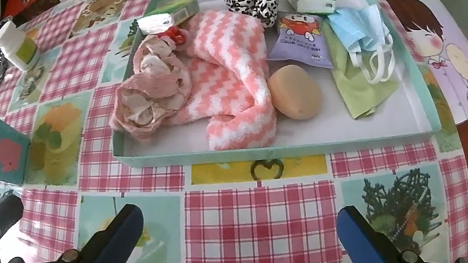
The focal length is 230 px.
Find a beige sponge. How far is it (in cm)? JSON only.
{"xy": [294, 92], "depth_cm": 18.0}
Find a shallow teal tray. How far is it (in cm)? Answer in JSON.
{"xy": [271, 153], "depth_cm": 17.0}
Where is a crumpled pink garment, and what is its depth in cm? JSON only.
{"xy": [154, 87], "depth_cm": 17.7}
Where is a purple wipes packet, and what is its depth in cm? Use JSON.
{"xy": [299, 39], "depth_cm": 20.6}
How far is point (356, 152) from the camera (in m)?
0.184
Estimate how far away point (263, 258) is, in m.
0.159
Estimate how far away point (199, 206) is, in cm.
18.0
